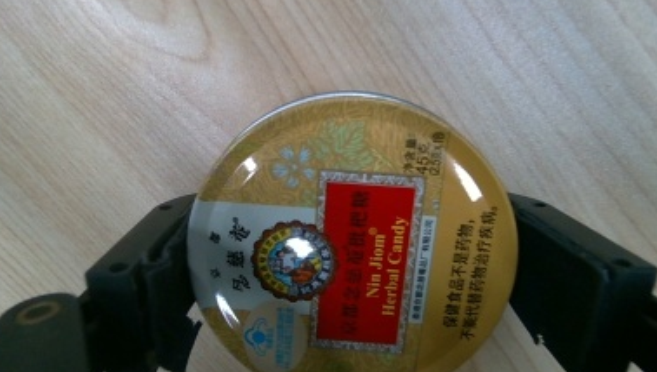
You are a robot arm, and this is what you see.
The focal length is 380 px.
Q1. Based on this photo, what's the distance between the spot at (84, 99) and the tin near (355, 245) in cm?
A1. 8.0 cm

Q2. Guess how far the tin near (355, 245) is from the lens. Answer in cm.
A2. 6.9 cm

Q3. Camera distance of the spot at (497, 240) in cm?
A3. 6.9 cm

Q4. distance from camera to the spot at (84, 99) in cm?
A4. 9.5 cm

